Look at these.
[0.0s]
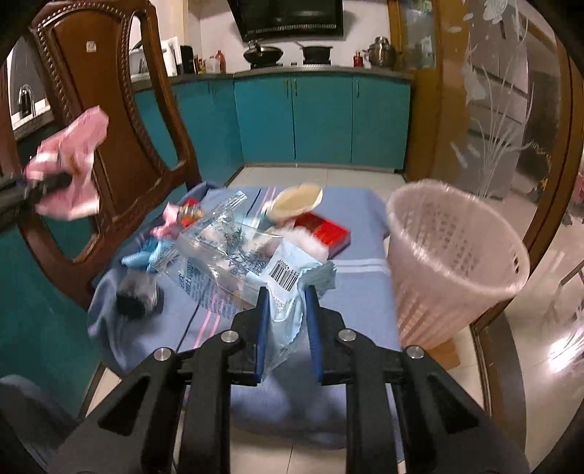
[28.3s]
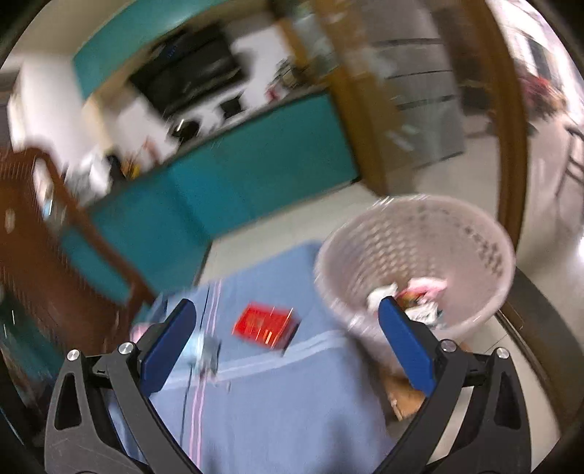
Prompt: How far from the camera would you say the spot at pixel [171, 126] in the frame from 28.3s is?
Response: around 139.7cm

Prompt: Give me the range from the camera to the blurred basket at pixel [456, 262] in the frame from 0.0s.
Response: around 38.4cm

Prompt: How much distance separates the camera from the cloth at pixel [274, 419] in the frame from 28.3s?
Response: around 19.3cm

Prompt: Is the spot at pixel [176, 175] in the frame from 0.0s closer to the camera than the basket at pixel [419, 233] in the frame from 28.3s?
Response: no

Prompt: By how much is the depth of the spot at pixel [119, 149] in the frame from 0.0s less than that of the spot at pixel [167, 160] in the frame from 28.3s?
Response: 113.9cm

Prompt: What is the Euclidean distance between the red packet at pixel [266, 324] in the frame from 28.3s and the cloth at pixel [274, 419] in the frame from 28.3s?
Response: around 13.3cm

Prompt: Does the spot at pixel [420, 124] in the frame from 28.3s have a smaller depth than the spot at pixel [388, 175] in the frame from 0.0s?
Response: yes

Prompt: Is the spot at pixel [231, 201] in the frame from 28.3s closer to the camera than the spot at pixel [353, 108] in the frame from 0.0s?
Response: no

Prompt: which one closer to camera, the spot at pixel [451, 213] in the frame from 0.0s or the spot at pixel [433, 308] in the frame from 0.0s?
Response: the spot at pixel [433, 308] in the frame from 0.0s

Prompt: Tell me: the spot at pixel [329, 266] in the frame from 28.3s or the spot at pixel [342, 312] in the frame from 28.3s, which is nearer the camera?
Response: the spot at pixel [342, 312] in the frame from 28.3s

